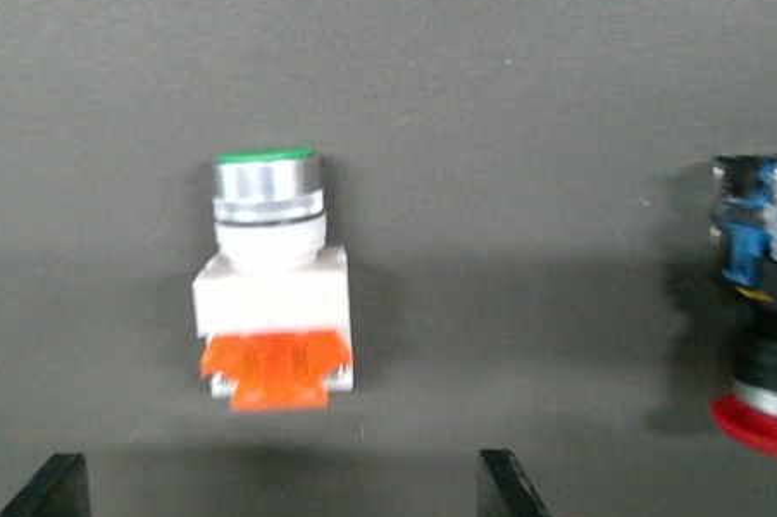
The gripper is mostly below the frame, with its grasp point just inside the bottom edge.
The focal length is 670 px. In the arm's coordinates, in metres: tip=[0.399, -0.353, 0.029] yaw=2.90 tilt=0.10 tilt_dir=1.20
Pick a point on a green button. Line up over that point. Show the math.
Green button: pixel (271, 290)
Going straight down, the gripper lands at: (293, 434)
Gap right in the image ~ -0.002 m
Gap up in the image ~ 0.051 m
Image right, in the arm's axes = (cos(yaw), sin(yaw)) = (cos(2.90), sin(2.90)) = (-0.971, 0.239)
Image up, in the arm's axes = (-sin(yaw), cos(yaw)) = (-0.239, -0.971)
Move = gap right * image right + gap up * image up = -0.002 * (-0.971, 0.239) + 0.051 * (-0.239, -0.971) = (-0.010, -0.050) m
Goal = tip + move = (0.399, -0.353) + (-0.010, -0.050) = (0.389, -0.403) m
Distance to move = sqrt((-0.010)**2 + (-0.050)**2) = 0.051 m
Lined up already (within 0.02 m)? 0.051 >= 0.02, so no
